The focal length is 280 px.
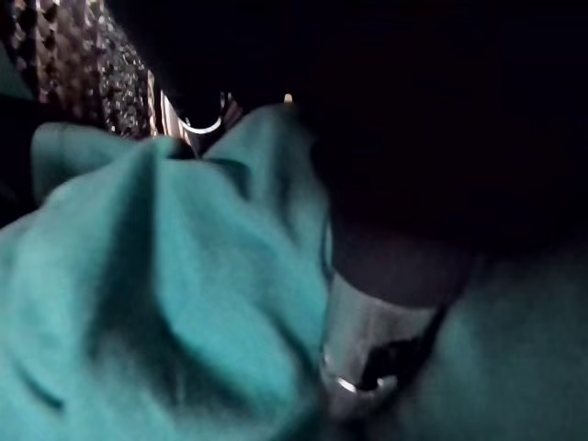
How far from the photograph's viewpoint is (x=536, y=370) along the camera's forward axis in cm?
4.7

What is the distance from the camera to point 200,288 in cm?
6.5

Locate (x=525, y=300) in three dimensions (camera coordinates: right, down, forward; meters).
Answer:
(0.041, 0.013, 0.051)

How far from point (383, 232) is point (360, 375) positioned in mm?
32

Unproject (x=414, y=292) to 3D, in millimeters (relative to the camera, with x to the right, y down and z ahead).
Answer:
(18, 10, 43)

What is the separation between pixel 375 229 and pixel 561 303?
3.7cm

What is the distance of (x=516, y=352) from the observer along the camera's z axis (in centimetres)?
4.9

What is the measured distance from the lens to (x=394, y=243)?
0.141 ft

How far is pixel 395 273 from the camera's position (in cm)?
4.4

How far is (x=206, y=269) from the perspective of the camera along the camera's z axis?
0.213ft

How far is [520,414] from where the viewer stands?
0.150 ft

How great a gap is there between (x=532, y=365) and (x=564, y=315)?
0.034 feet

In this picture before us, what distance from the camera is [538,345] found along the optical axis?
48mm

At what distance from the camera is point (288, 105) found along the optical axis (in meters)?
0.064

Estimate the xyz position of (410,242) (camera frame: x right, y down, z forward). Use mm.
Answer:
(16, 2, 42)
